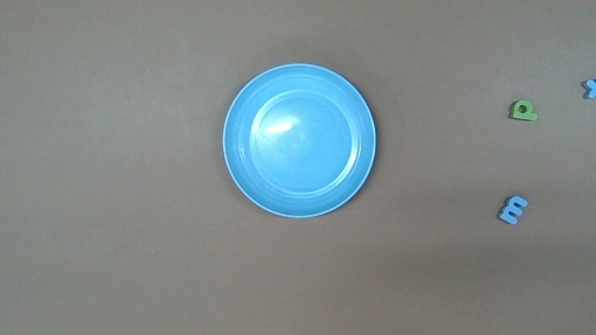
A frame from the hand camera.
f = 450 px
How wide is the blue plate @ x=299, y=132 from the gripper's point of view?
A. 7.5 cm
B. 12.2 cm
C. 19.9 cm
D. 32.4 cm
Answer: C
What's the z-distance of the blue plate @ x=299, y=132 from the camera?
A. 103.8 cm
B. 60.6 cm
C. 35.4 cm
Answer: B
